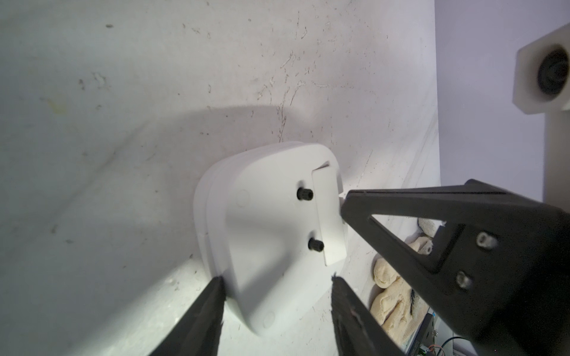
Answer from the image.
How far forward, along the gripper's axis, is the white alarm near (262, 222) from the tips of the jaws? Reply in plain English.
The approach depth from the fingertips to the white alarm near (262, 222) is about 1.2 cm.
